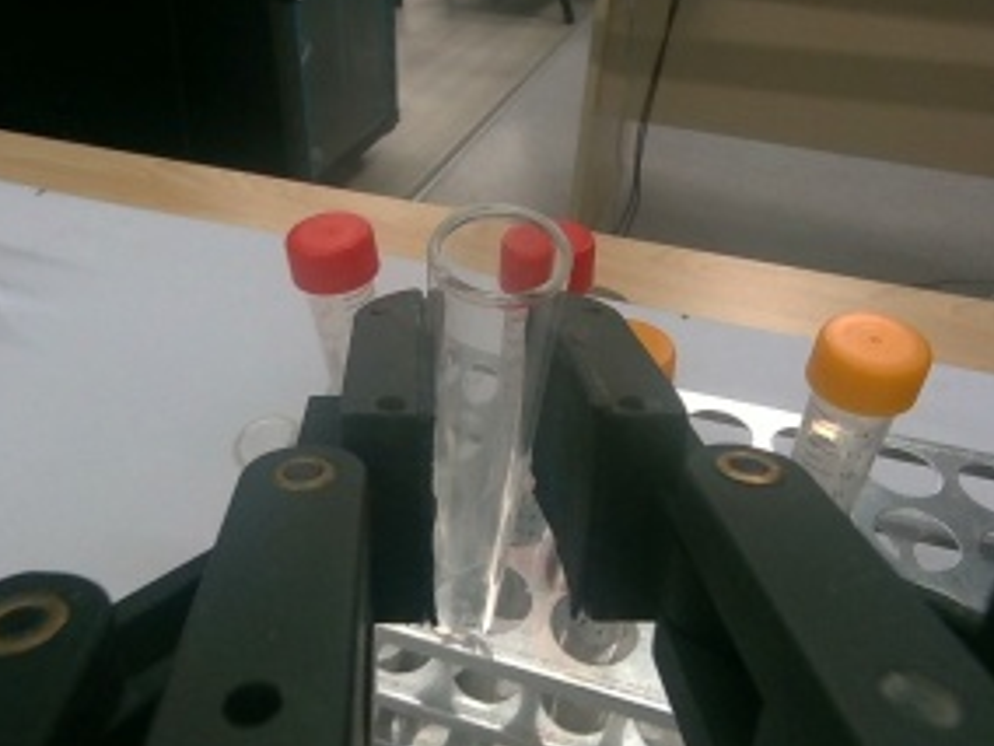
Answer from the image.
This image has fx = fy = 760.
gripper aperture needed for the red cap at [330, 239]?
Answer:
0.8 in
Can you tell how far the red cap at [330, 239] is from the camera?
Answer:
6.9 in
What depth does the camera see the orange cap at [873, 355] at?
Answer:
5.8 in
